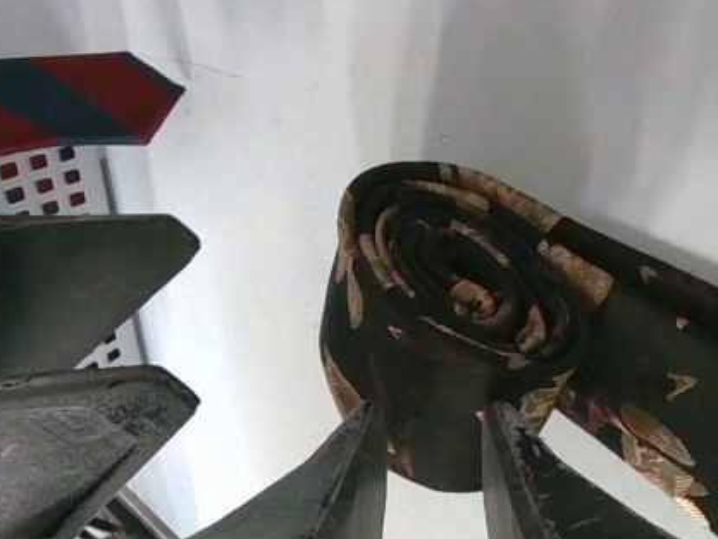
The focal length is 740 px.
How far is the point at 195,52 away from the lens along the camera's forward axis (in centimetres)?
27.9

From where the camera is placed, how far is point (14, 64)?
26.7 centimetres

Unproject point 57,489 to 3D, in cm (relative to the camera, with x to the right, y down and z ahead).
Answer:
(-5.6, 4.2, 14.3)

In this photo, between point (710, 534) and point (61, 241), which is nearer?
point (710, 534)

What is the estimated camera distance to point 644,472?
16.7 centimetres

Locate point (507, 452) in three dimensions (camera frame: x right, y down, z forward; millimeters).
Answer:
(22, 27, 107)

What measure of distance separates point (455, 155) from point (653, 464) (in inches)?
3.66

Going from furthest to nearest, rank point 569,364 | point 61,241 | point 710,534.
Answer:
point 61,241
point 710,534
point 569,364

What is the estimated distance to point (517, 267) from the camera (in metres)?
0.17

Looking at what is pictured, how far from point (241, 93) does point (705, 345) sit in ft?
0.59

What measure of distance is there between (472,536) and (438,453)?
0.11 m

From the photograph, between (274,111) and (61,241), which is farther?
(274,111)

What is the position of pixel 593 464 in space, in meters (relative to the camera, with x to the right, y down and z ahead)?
(0.064, 0.053, 0.195)

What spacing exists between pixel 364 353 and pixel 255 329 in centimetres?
15.9

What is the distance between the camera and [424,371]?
0.15 meters

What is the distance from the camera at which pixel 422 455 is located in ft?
0.51

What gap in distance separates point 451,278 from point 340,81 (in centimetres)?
8.9

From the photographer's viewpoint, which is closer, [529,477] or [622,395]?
[529,477]

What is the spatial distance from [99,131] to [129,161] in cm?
7.8

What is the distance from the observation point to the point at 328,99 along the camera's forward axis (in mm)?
231

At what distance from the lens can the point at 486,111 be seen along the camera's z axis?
0.610ft

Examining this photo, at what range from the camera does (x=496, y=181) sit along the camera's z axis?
185mm

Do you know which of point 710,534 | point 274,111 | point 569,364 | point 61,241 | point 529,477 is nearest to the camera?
point 529,477
